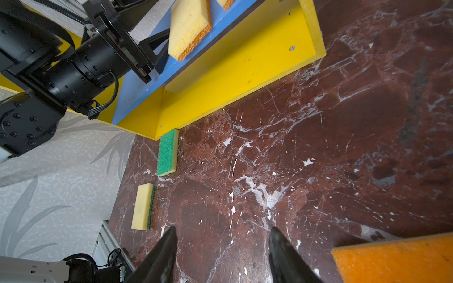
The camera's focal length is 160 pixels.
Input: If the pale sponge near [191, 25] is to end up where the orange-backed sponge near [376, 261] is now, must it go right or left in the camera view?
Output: Right
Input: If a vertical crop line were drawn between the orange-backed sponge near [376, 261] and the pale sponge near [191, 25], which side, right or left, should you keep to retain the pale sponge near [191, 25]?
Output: Left
